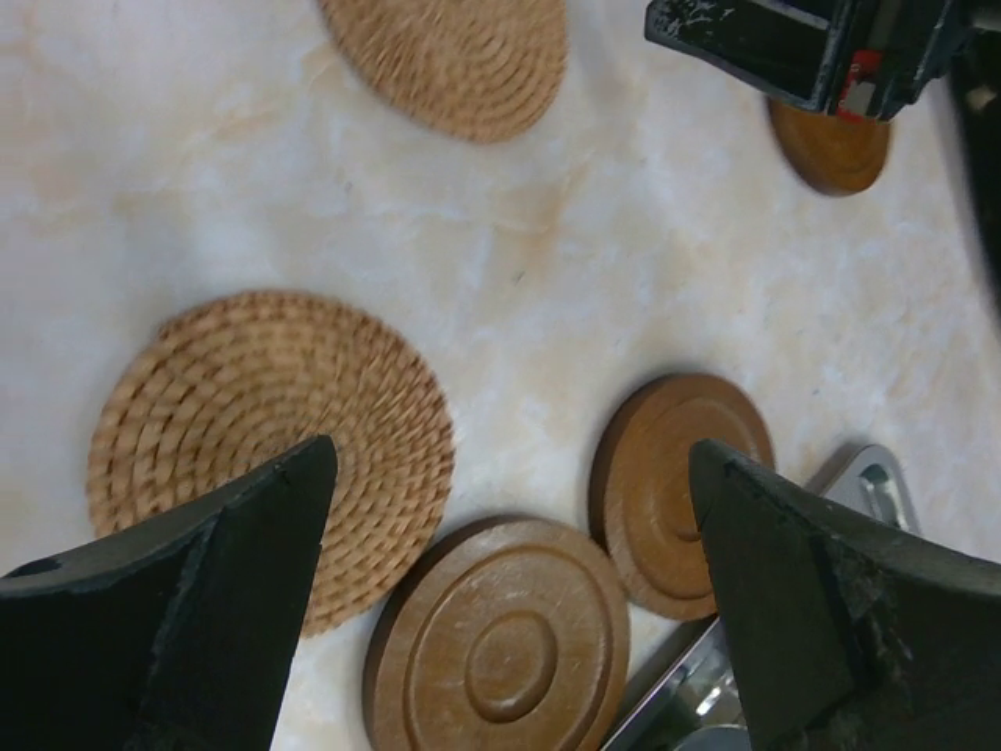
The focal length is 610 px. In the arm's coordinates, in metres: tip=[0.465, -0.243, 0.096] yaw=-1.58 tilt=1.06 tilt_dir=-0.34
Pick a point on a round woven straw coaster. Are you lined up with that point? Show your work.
Round woven straw coaster: pixel (252, 374)
Going straight down, the gripper lands at: (415, 451)
Error right in the picture ≈ -0.054 m
Error up in the picture ≈ 0.023 m
Picture right, in the arm's axes = (cos(yaw), sin(yaw)) = (cos(-1.58), sin(-1.58)) = (-0.009, -1.000)
Picture up, in the arm's axes = (-sin(yaw), cos(yaw)) = (1.000, -0.009)
Move = error right · picture right + error up · picture up = -0.054 · (-0.009, -1.000) + 0.023 · (1.000, -0.009) = (0.023, 0.054) m
Target = tip + move = (0.465, -0.243) + (0.023, 0.054) = (0.488, -0.189) m
Length of the move = √(0.023² + 0.054²) = 0.059 m
Lined up (within 0.02 m)? 0.059 ≥ 0.02, so no
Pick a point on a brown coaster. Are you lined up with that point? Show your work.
Brown coaster: pixel (498, 650)
Going straight down, the gripper lands at: (415, 451)
Error right in the picture ≈ 0.034 m
Error up in the picture ≈ -0.074 m
Picture right, in the arm's axes = (cos(yaw), sin(yaw)) = (cos(-1.58), sin(-1.58)) = (-0.009, -1.000)
Picture up, in the arm's axes = (-sin(yaw), cos(yaw)) = (1.000, -0.009)
Move = error right · picture right + error up · picture up = 0.034 · (-0.009, -1.000) + (-0.074) · (1.000, -0.009) = (-0.074, -0.033) m
Target = tip + move = (0.465, -0.243) + (-0.074, -0.033) = (0.391, -0.276) m
Length of the move = √((-0.074)² + (-0.033)²) = 0.081 m
Lined up (within 0.02 m)? 0.081 ≥ 0.02, so no
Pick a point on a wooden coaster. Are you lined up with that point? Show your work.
Wooden coaster: pixel (839, 155)
Going straight down, the gripper lands at: (415, 451)
Error right in the picture ≈ 0.244 m
Error up in the picture ≈ 0.159 m
Picture right, in the arm's axes = (cos(yaw), sin(yaw)) = (cos(-1.58), sin(-1.58)) = (-0.009, -1.000)
Picture up, in the arm's axes = (-sin(yaw), cos(yaw)) = (1.000, -0.009)
Move = error right · picture right + error up · picture up = 0.244 · (-0.009, -1.000) + 0.159 · (1.000, -0.009) = (0.157, -0.245) m
Target = tip + move = (0.465, -0.243) + (0.157, -0.245) = (0.622, -0.488) m
Length of the move = √(0.157² + (-0.245)²) = 0.291 m
Lined up (within 0.02 m)? 0.291 ≥ 0.02, so no
